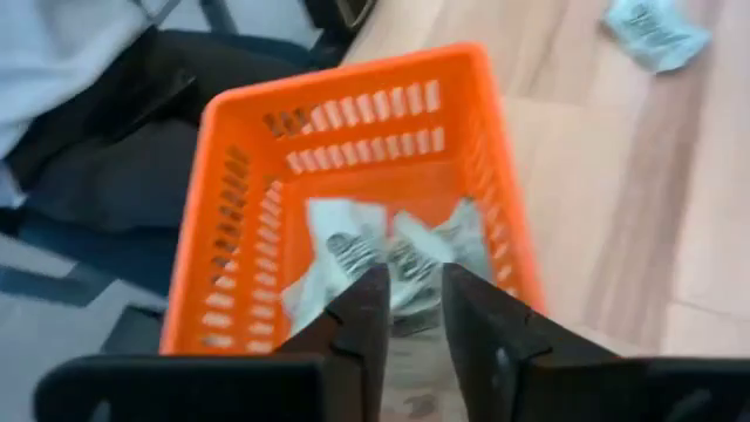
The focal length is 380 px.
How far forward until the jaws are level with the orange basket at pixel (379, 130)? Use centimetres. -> 7 cm
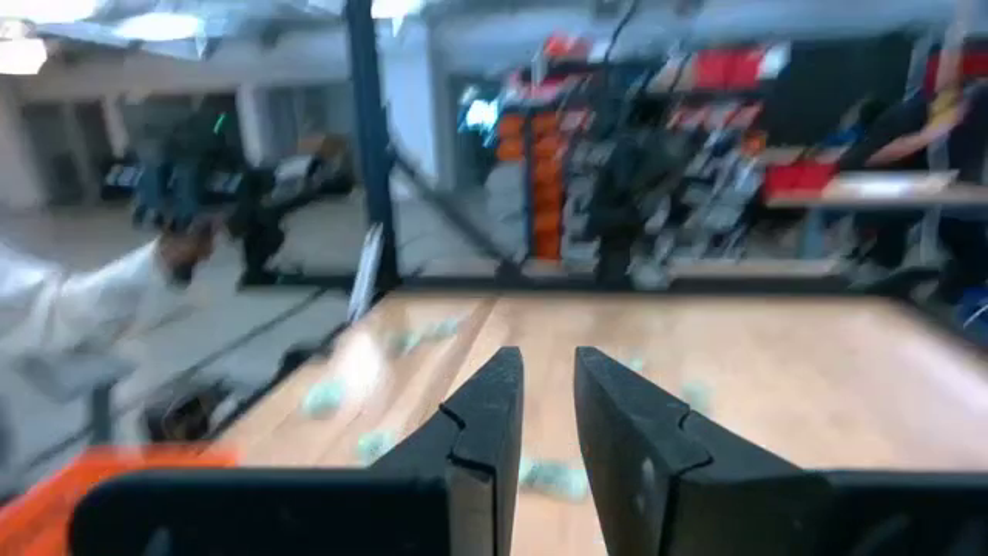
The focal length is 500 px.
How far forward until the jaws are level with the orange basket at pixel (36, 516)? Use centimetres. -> 12 cm
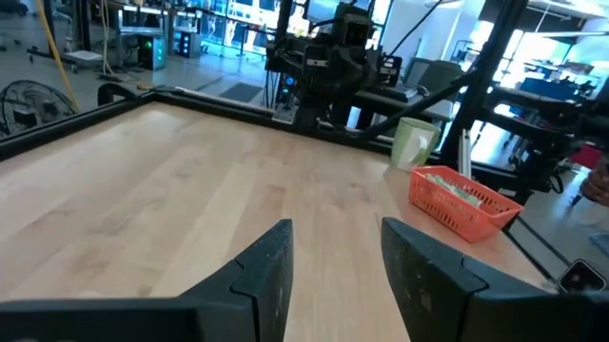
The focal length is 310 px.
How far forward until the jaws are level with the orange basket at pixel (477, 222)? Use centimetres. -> 29 cm
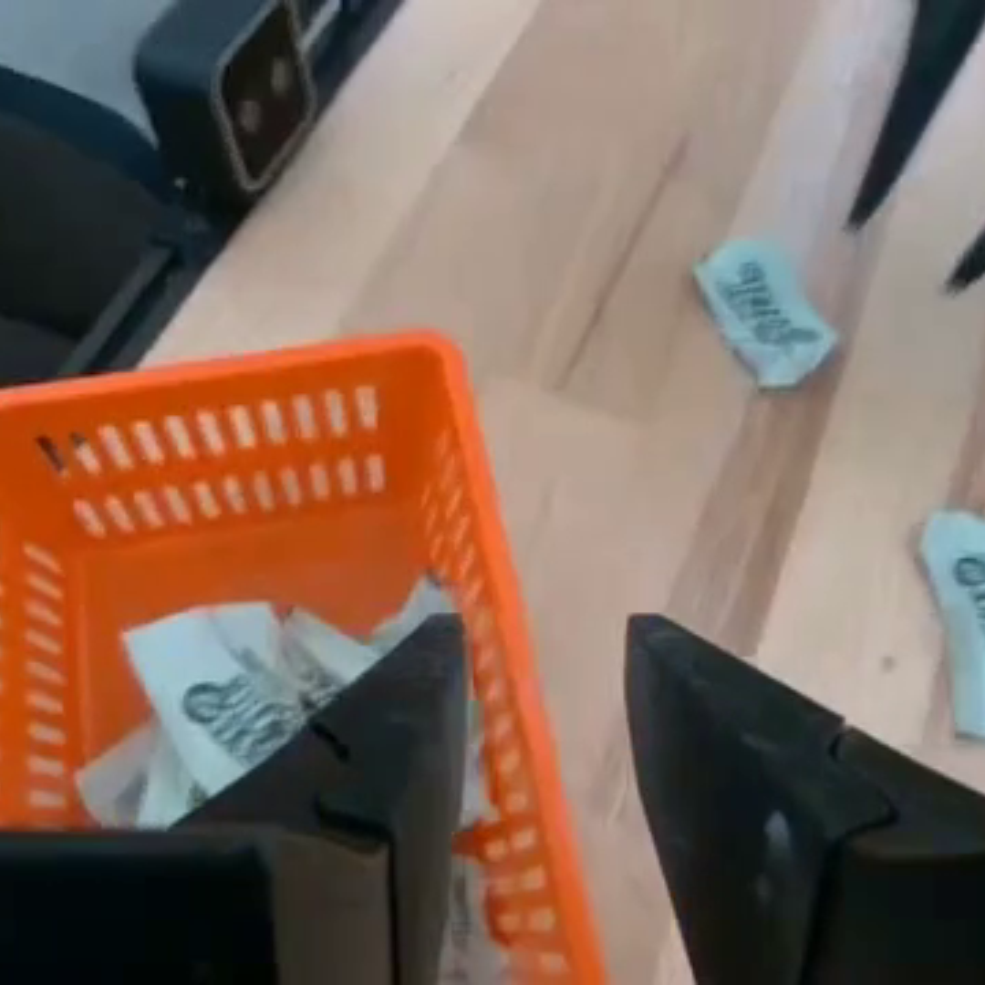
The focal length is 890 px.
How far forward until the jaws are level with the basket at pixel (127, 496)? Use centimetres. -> 10 cm
